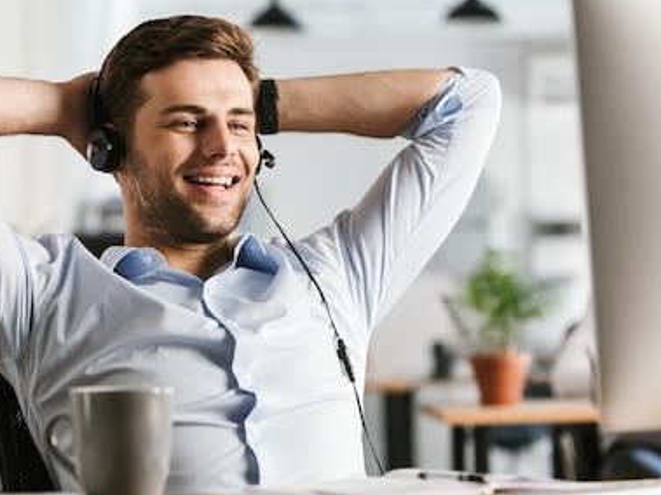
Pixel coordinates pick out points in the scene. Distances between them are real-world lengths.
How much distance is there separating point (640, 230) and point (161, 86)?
94 centimetres

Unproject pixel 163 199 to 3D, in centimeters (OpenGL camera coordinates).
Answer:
(-22, 6, -199)

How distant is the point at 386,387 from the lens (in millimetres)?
7138

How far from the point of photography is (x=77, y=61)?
339 inches

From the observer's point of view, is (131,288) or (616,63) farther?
(131,288)

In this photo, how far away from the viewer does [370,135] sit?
83.6 inches

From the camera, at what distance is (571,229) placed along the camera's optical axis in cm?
1073

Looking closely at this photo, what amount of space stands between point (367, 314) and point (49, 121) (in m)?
0.50

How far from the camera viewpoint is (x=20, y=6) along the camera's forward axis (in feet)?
23.9

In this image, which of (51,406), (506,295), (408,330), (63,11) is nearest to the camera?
(51,406)

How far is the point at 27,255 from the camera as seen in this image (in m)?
1.86

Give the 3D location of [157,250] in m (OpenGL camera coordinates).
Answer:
(-0.24, 0.00, -2.04)

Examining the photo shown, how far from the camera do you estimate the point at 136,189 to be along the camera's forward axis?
2038 mm

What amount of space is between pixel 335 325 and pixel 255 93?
0.35 metres

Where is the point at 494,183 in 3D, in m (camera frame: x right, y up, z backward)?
(1.17, 0.46, -10.75)

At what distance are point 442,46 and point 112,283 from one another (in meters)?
9.38

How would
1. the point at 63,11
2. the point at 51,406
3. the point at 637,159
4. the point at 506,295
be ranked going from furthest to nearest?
the point at 63,11 → the point at 506,295 → the point at 51,406 → the point at 637,159

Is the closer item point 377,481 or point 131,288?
point 377,481

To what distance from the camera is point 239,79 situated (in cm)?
198

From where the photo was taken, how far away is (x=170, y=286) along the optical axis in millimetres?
1896

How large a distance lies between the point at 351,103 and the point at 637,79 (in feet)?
3.06

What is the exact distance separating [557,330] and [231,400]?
9.02 metres

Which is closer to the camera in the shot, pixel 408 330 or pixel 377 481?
pixel 377 481
